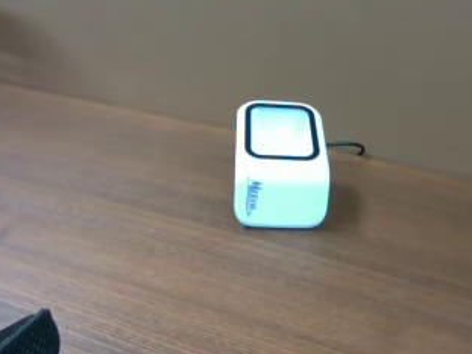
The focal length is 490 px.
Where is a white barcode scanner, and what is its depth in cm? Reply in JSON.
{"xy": [281, 193], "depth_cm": 45.8}
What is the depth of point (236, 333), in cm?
34.7
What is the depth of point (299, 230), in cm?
47.5
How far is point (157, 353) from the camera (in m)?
0.324
